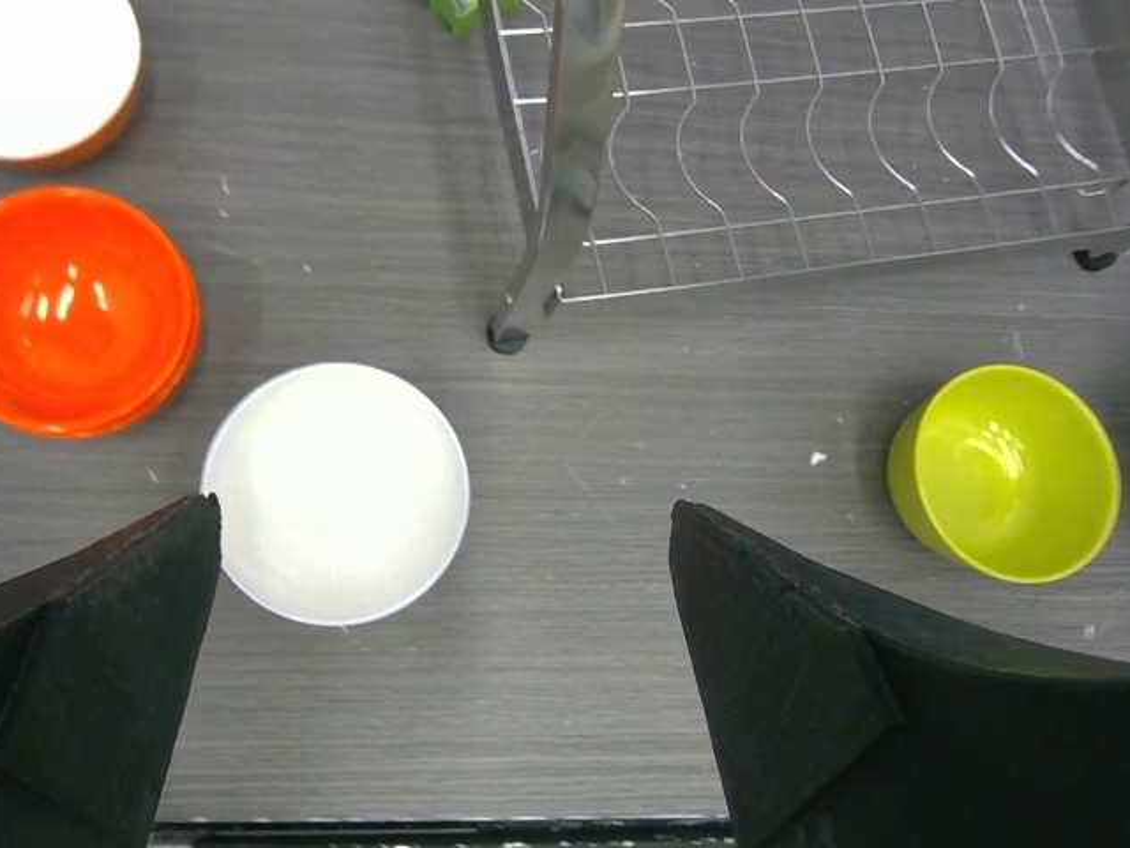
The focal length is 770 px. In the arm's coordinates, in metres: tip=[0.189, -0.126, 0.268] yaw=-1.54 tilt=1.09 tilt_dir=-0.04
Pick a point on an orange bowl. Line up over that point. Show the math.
Orange bowl: pixel (62, 301)
Where the gripper would land: (390, 561)
Error right in the picture ≈ -0.156 m
Error up in the picture ≈ 0.121 m
Picture right, in the arm's axes = (cos(yaw), sin(yaw)) = (cos(-1.54), sin(-1.54)) = (0.031, -1.000)
Picture up, in the arm's axes = (-sin(yaw), cos(yaw)) = (1.000, 0.031)
Move = error right × picture right + error up × picture up = -0.156 × (0.031, -1.000) + 0.121 × (1.000, 0.031) = (0.116, 0.160) m
Target = tip + move = (0.189, -0.126) + (0.116, 0.160) = (0.305, 0.034) m
Distance to move = √(0.116² + 0.160²) = 0.198 m
Lined up already (within 0.02 m)? 0.198 ≥ 0.02, so no
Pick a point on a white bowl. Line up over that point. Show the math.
White bowl: pixel (338, 481)
Where the gripper would land: (390, 561)
Error right in the picture ≈ -0.024 m
Error up in the picture ≈ 0.035 m
Picture right, in the arm's axes = (cos(yaw), sin(yaw)) = (cos(-1.54), sin(-1.54)) = (0.031, -1.000)
Picture up, in the arm's axes = (-sin(yaw), cos(yaw)) = (1.000, 0.031)
Move = error right × picture right + error up × picture up = -0.024 × (0.031, -1.000) + 0.035 × (1.000, 0.031) = (0.034, 0.025) m
Target = tip + move = (0.189, -0.126) + (0.034, 0.025) = (0.223, -0.101) m
Distance to move = √(0.034² + 0.025²) = 0.042 m
Lined up already (within 0.02 m)? 0.042 ≥ 0.02, so no
